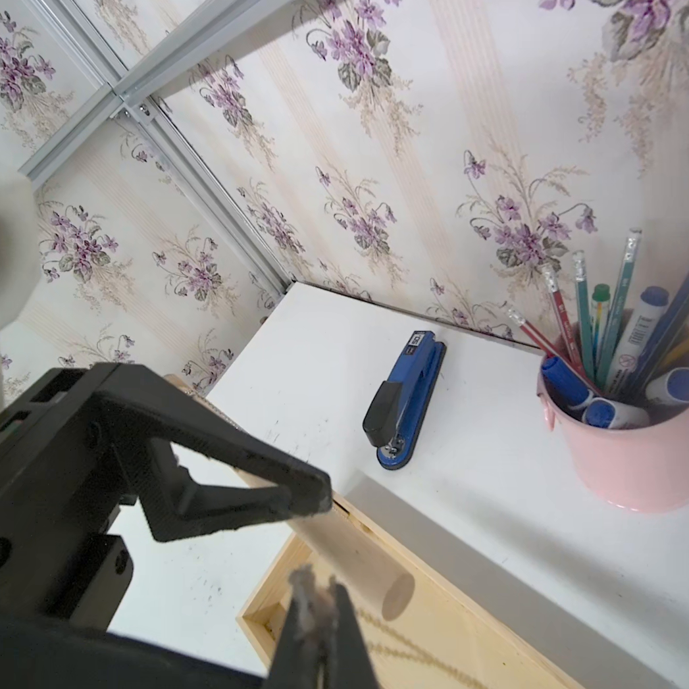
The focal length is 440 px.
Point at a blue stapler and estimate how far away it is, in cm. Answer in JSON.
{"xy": [398, 406], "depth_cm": 46.5}
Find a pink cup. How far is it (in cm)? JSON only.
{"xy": [648, 466], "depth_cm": 28.7}
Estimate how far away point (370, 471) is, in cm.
49.2
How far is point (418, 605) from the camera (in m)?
0.382
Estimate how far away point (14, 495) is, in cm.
10.9
